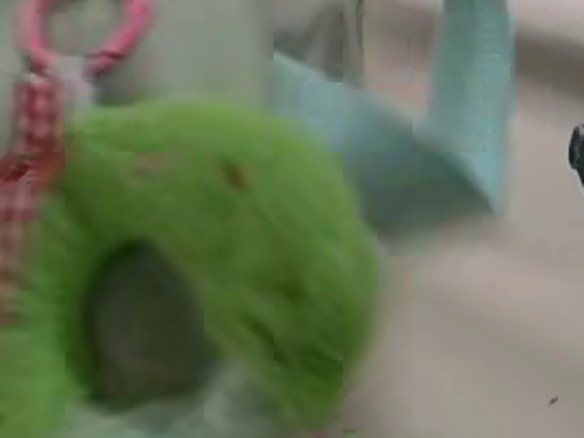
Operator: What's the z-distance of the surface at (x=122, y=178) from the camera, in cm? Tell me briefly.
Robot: The estimated depth of the surface at (x=122, y=178) from the camera is 12.6 centimeters.
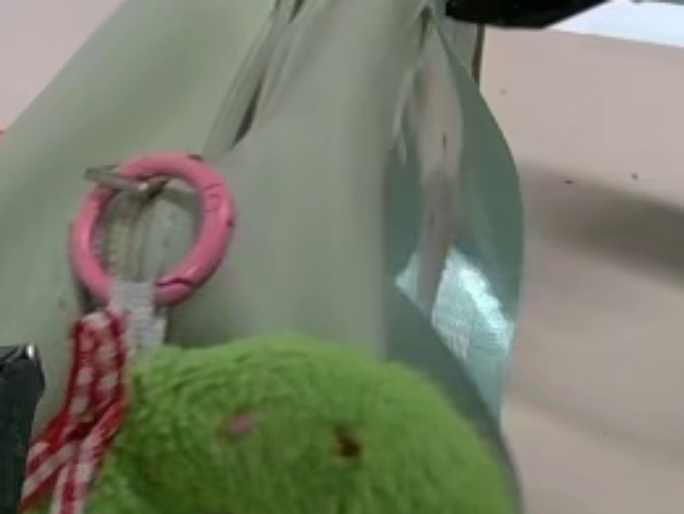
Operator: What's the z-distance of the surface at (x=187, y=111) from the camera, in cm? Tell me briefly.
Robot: The estimated depth of the surface at (x=187, y=111) from the camera is 19.8 centimeters.
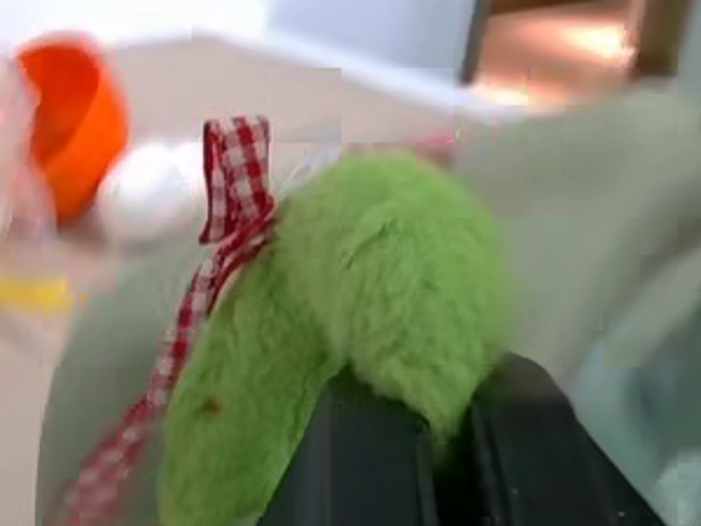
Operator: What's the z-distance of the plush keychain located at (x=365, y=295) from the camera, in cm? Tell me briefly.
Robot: The estimated depth of the plush keychain located at (x=365, y=295) from the camera is 8.7 centimeters.
